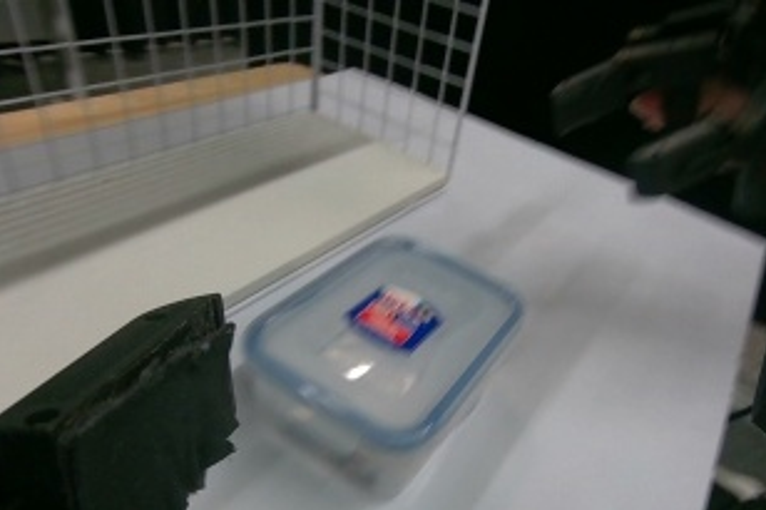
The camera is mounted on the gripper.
[request] Where along the depth axis is the container, counting from the camera? Round it. Answer in a sentence.
[reply] The camera depth at the container is 23 cm.
[request] With the gripper opened to 8.5 cm, will the container fit between the fingers? Write 1 for yes and 0 for no.
[reply] 0
